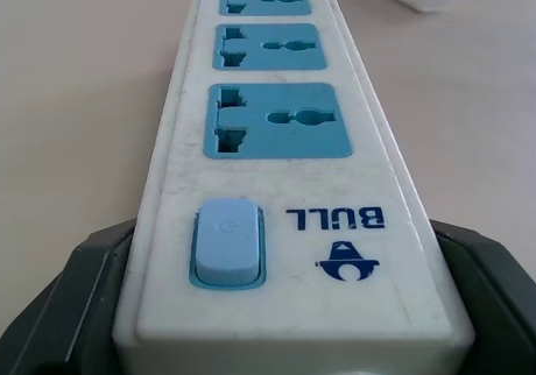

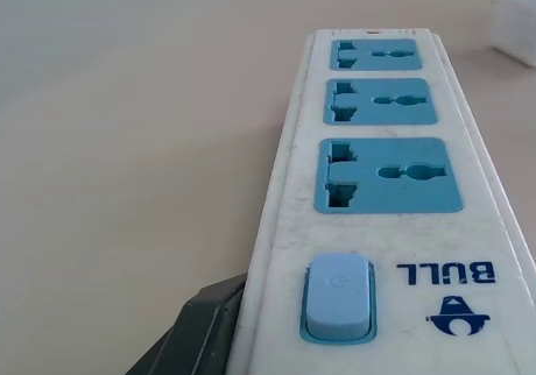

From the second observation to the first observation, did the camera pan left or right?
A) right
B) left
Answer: A
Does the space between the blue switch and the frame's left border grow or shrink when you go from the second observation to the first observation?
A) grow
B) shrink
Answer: B
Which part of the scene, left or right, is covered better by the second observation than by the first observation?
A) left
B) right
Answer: A
